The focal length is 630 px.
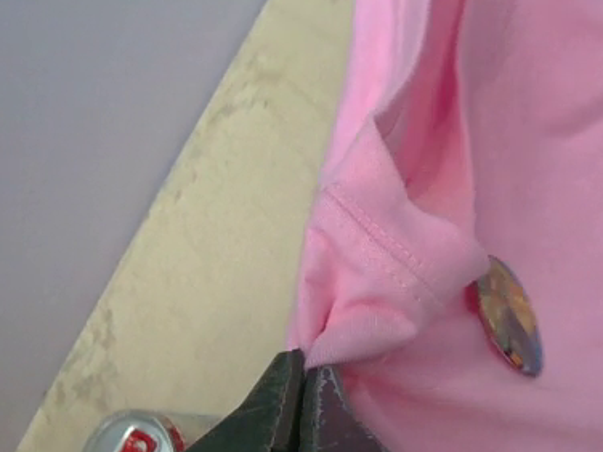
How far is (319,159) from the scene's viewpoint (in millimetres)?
430

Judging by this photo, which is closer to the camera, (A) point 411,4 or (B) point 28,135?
(A) point 411,4

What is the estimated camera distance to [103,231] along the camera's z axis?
458 mm

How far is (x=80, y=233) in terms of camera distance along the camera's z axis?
0.443 metres

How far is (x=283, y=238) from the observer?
422 millimetres

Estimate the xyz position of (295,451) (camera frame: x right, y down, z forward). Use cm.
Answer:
(-0.1, 3.3, 8.9)

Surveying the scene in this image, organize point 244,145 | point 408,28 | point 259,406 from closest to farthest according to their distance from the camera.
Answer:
1. point 259,406
2. point 408,28
3. point 244,145

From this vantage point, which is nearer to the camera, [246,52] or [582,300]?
[582,300]

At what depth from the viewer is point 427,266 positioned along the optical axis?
5.61 inches

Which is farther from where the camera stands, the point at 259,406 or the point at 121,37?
the point at 121,37

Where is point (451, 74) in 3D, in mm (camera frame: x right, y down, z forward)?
(58, -59, 243)

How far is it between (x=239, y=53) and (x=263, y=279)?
0.185 m

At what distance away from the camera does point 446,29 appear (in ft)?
0.779

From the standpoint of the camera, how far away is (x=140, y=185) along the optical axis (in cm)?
46.8

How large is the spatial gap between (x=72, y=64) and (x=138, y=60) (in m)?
0.048

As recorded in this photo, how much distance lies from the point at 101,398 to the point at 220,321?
0.106m

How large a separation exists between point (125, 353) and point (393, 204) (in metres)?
0.348

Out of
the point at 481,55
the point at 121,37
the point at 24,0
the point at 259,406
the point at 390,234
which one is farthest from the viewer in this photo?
the point at 121,37

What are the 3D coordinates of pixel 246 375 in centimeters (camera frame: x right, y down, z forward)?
(-3.5, 9.7, 40.0)

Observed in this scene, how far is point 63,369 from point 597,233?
38.1 cm

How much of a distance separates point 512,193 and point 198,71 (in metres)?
0.285

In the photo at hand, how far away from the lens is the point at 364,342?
0.458ft

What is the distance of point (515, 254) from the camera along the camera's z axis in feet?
0.850
